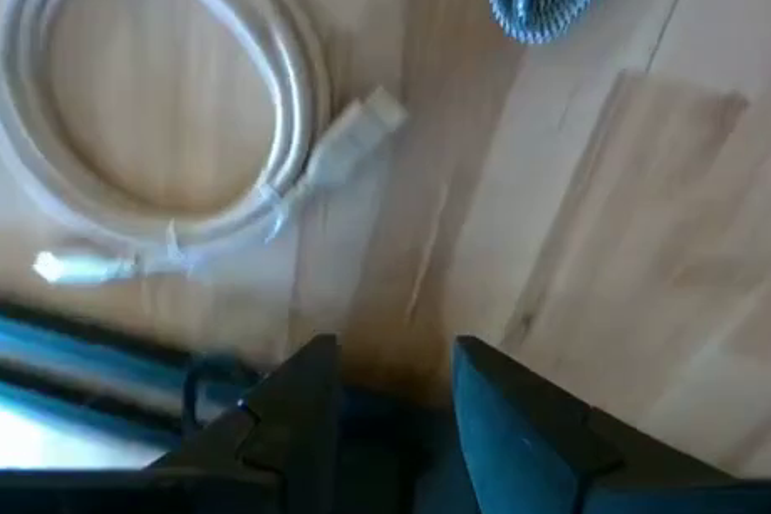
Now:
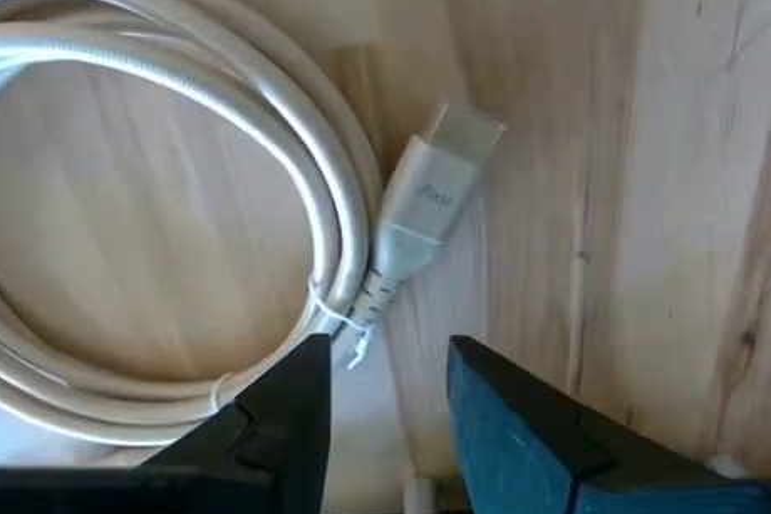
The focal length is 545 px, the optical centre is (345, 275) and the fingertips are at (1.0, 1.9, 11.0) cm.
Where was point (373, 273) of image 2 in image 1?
[304, 175]
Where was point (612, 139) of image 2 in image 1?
[478, 149]
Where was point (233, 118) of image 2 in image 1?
[250, 49]
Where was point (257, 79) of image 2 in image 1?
[274, 28]
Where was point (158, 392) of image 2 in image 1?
[134, 210]
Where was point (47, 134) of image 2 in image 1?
[127, 7]
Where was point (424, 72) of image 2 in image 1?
[378, 64]
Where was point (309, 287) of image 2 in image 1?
[261, 171]
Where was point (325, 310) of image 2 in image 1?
[266, 190]
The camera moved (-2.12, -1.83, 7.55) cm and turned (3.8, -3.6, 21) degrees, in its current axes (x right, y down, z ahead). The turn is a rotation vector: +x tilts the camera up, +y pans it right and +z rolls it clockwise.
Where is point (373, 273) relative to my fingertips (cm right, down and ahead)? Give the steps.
In image 1: (304, 175)
Lens distortion: small
Corrected for the turn = (304, 175) rotated by (-3.8, 3.6, -21) degrees = (312, 226)
Disparity in x = 312 − 373 = -61 px
Pixels from centre = 312 − 345 = -33 px
Depth = (focal length × move right − pixels from centre × move ahead) ÷ disparity = (545 × (-2.12) − (-33) × 7.55) ÷ (-61) = (-1155.4 − (-249.15)) ÷ (-61) = -906.25 ÷ (-61) = 14.9 cm
Right of the camera = (x − centre x) × depth ÷ focal length = (373 − 345) × 14.9 ÷ 545 = 0.8 cm
Down from the camera = (y − centre y) × depth ÷ focal length = (273 − 275) × 14.9 ÷ 545 = -0.1 cm
From the fingertips = (right, down, depth) − fingertips = (0.8, -0.1, 14.9) − (1.0, 1.9, 11.0) = (-0.2, -2.0, 3.9) cm
Between the fingers? no
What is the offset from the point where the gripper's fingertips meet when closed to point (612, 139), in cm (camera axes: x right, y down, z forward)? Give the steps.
In image 1: (478, 149)
Lens distortion: small
Corrected for the turn = (478, 149) rotated by (-3.8, 3.6, -21) degrees = (464, 139)
Disparity in x = 464 − 612 = -148 px
Pixels from centre = 464 − 345 = 119 px
Depth = (focal length × move right − pixels from centre × move ahead) ÷ disparity = (545 × (-2.12) − 119 × 7.55) ÷ (-148) = (-1155.4 − 898.45) ÷ (-148) = -2053.85 ÷ (-148) = 13.9 cm
Right of the camera = (x − centre x) × depth ÷ focal length = (612 − 345) × 13.9 ÷ 545 = 6.8 cm
Down from the camera = (y − centre y) × depth ÷ focal length = (139 − 275) × 13.9 ÷ 545 = -3.5 cm
From the fingertips = (right, down, depth) − fingertips = (6.8, -3.5, 13.9) − (1.0, 1.9, 11.0) = (5.8, -5.4, 2.9) cm
Between the fingers? no
